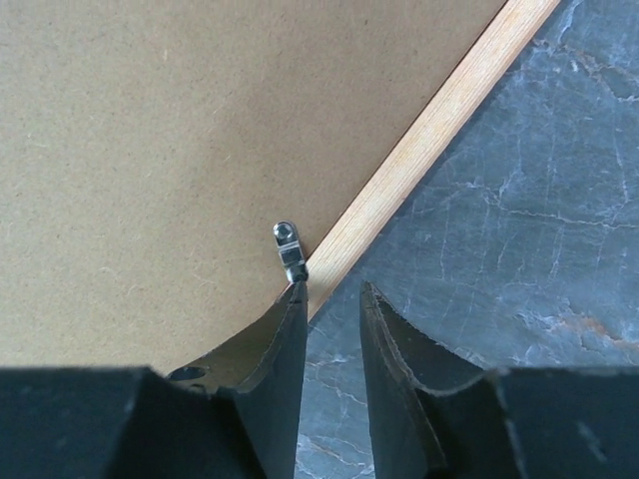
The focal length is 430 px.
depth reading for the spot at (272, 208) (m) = 0.159
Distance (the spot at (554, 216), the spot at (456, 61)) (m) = 0.076
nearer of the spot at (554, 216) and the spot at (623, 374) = spot at (623, 374)
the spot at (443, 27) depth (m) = 0.148
